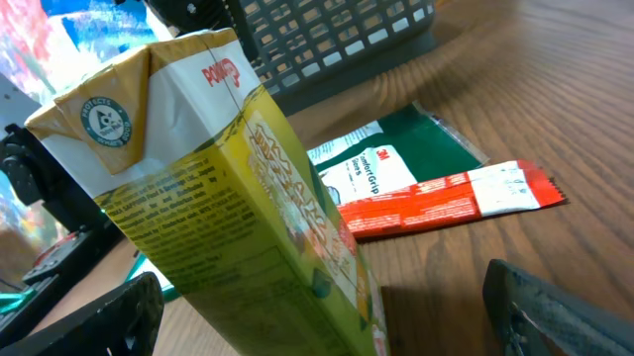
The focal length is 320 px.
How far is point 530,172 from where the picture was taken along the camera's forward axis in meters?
0.164

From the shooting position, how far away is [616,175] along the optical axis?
0.481ft

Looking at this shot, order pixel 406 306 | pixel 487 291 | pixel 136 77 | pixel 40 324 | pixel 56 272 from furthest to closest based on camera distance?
1. pixel 56 272
2. pixel 40 324
3. pixel 406 306
4. pixel 487 291
5. pixel 136 77

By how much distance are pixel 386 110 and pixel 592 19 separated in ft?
0.667

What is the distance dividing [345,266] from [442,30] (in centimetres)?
54.6

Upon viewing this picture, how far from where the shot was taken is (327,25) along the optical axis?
453mm

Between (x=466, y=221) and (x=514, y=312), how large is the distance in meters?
0.089

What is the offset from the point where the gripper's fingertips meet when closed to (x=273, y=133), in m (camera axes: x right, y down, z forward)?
(-0.013, -0.049, 0.012)

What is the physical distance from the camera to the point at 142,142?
7.2cm

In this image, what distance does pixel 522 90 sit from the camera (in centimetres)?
24.9

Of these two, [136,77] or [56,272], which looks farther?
[56,272]

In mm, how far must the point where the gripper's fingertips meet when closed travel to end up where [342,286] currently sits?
16

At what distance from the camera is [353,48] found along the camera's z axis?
471 millimetres

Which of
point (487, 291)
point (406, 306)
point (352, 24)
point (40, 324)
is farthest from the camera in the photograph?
point (352, 24)

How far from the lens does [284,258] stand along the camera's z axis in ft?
0.271

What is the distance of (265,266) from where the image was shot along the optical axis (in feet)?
0.275

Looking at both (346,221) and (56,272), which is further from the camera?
(56,272)

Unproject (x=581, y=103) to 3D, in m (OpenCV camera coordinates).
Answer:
(0.170, -0.047, 0.202)

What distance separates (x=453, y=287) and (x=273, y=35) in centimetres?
43.0

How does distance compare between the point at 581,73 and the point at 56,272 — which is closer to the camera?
the point at 581,73

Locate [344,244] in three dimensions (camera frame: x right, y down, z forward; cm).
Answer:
(1.2, 2.7, 12.8)

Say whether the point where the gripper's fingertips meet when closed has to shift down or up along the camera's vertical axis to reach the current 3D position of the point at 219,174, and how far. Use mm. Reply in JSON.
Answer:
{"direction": "up", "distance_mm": 35}

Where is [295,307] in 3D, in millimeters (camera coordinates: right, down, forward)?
(-5, 36, 89)

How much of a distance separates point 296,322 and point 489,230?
0.111 m

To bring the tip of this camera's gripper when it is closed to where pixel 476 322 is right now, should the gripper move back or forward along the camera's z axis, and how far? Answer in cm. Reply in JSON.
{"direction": "forward", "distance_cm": 2.7}

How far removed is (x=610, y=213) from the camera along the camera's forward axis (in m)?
0.133

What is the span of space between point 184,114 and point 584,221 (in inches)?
6.34
